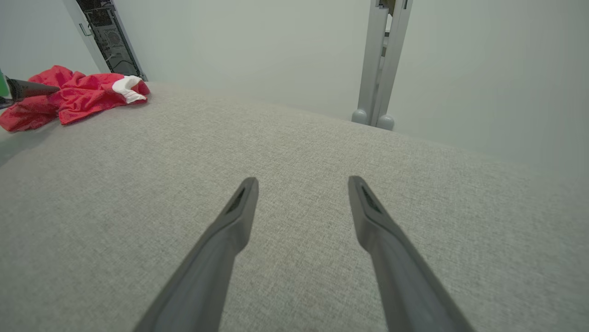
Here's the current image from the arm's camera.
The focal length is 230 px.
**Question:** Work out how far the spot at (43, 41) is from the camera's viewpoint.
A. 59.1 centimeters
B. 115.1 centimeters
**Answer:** A

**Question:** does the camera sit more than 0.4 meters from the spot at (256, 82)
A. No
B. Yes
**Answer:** B

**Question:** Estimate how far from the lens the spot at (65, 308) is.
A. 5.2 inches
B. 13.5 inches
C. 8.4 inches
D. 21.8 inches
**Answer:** A

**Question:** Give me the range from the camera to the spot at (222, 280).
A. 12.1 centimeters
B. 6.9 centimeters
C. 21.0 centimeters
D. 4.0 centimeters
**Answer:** B

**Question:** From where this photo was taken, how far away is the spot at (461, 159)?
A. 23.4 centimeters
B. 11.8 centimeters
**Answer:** A

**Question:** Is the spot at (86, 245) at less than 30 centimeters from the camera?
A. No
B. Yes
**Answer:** B

